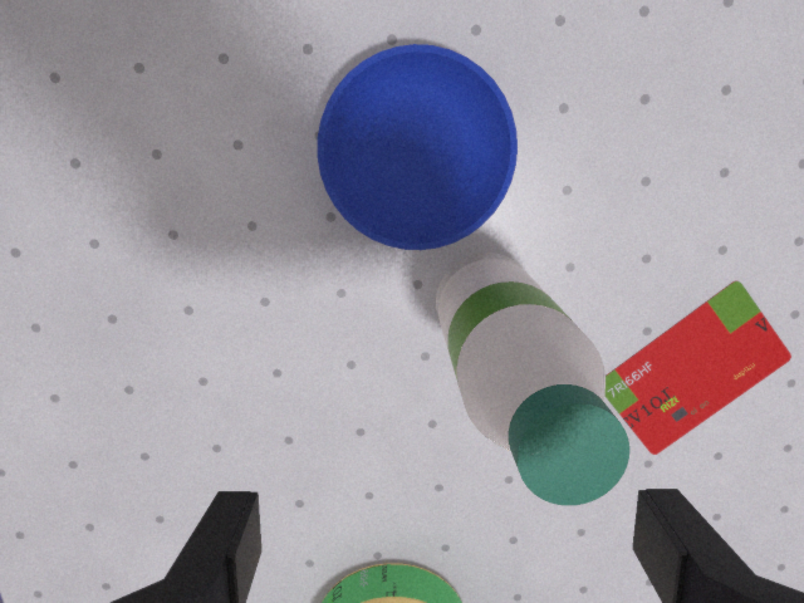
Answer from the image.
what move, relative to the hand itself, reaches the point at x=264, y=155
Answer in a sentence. Travel 70 mm left, 59 mm up and 198 mm forward.
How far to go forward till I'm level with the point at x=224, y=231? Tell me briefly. Still 197 mm.
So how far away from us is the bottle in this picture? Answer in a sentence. I'd say 192 mm.
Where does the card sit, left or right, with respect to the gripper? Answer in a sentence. Pretty sure it's right.
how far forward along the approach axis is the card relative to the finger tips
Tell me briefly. Close to 202 mm.
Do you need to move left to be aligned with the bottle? Nope
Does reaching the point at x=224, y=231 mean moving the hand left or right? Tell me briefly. Left, that's it.
